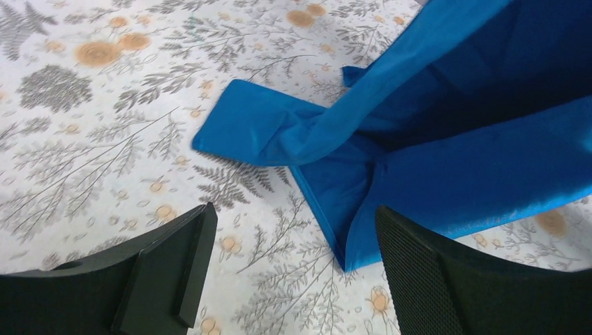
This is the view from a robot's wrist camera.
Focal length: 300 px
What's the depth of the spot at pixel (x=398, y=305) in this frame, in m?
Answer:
0.114 m.
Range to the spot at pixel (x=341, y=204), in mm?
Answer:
284 mm.
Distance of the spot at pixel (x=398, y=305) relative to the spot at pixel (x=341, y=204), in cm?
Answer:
17.2 cm.
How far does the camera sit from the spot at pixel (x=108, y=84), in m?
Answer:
0.299 m.
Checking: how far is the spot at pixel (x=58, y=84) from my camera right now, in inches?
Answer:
11.3 in.
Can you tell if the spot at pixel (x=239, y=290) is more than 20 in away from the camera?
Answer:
No.
